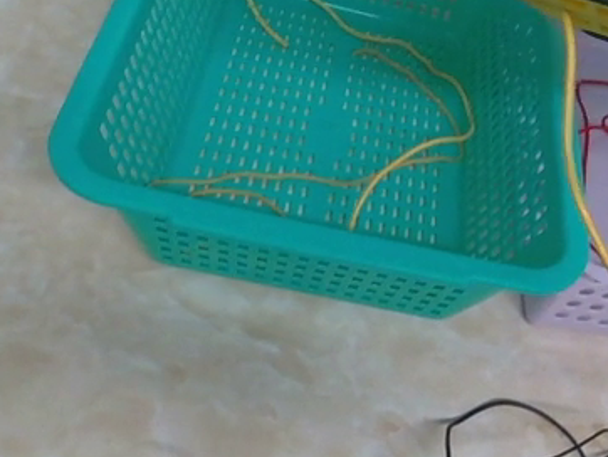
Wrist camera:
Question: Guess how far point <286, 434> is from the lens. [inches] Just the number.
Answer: 13.8

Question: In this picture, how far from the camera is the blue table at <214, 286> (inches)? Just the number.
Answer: Can't see any blue table.

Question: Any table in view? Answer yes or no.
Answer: Yes.

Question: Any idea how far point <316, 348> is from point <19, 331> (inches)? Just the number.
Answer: 6.5

